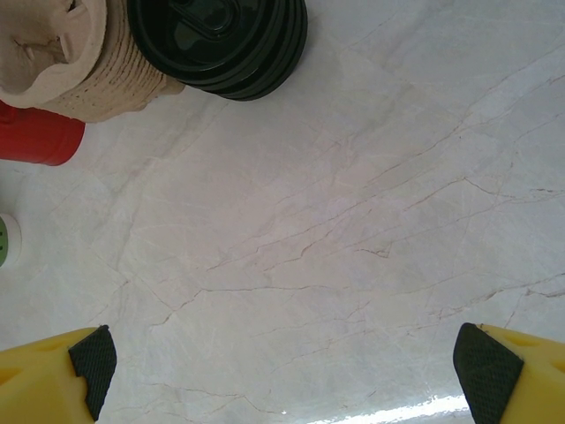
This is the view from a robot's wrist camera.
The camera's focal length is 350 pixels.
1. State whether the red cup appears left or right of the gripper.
That's left.
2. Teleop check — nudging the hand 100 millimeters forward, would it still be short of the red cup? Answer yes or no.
yes
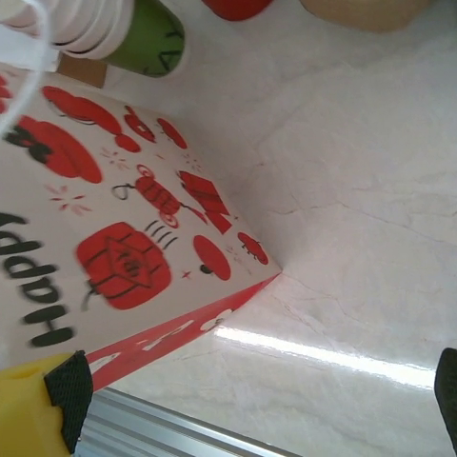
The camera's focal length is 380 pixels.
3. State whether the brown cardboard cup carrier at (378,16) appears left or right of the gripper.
That's right.
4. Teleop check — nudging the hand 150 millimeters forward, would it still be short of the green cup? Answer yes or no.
yes
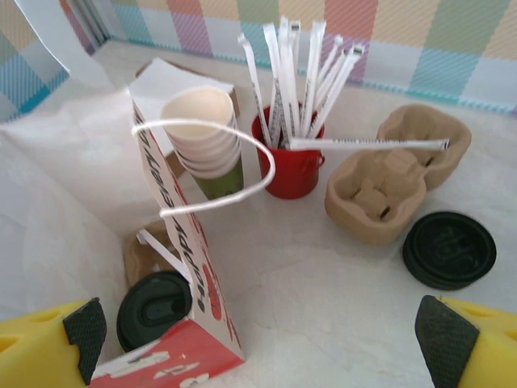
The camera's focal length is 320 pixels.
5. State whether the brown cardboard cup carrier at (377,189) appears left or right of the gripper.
That's right.
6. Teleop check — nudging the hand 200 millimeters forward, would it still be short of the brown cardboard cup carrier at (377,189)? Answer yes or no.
yes
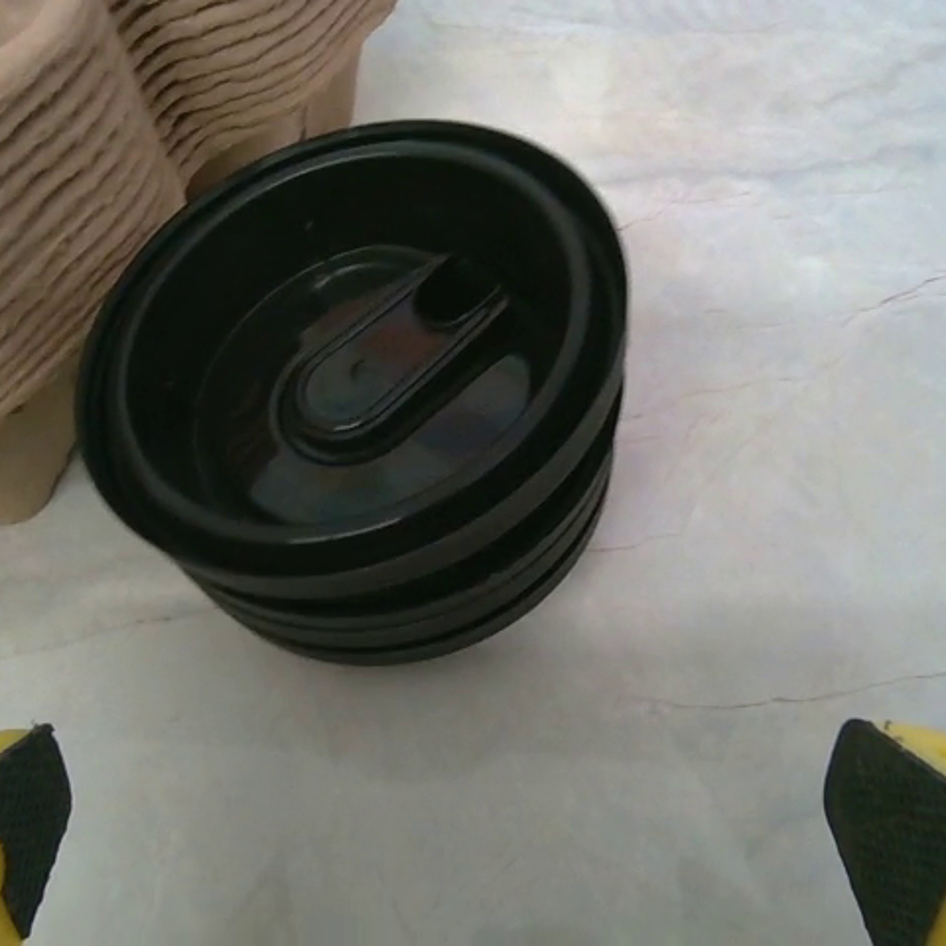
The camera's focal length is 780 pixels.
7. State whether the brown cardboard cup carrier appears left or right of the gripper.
That's left.
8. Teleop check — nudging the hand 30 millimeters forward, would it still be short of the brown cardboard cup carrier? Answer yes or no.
yes
